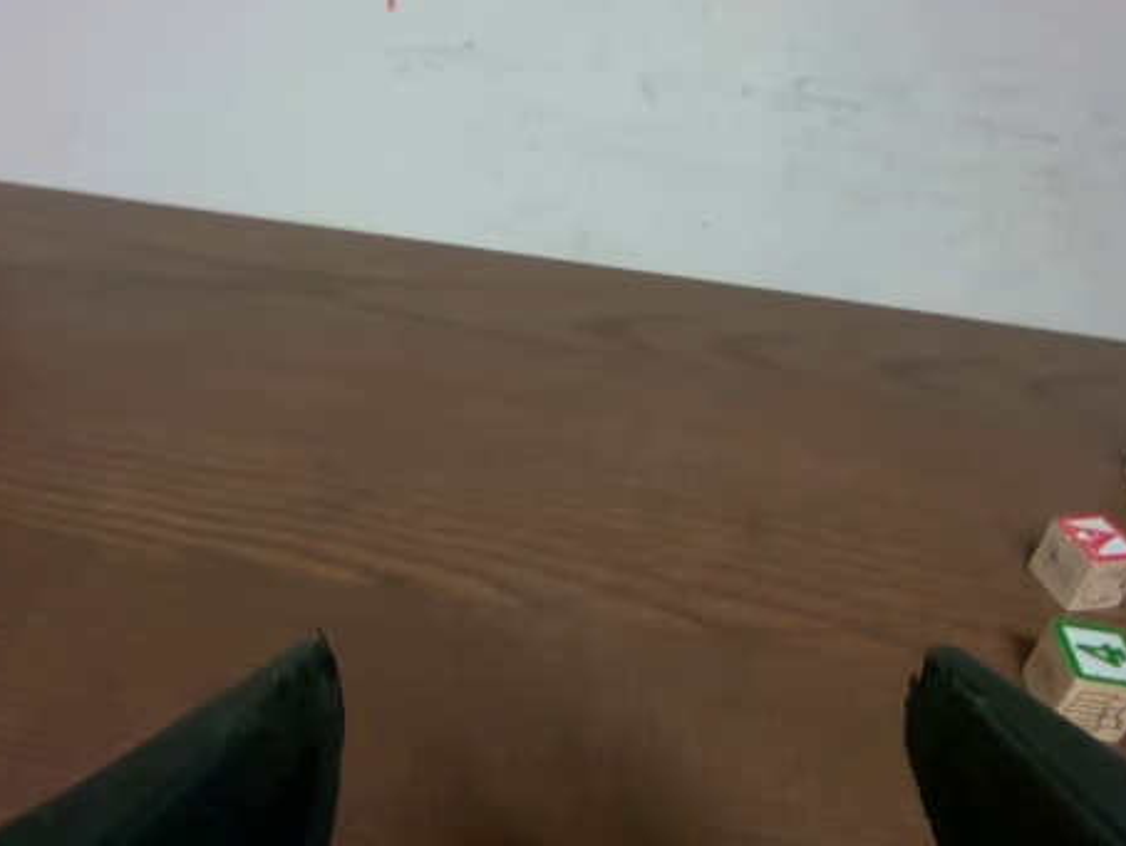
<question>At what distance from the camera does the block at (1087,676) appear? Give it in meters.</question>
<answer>Depth: 0.283 m.</answer>
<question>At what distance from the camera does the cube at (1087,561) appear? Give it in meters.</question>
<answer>Depth: 0.341 m.</answer>
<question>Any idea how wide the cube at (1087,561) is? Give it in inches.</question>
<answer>roughly 1.7 in</answer>
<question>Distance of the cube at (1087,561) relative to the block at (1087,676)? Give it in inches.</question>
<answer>Estimated: 2.8 in.</answer>
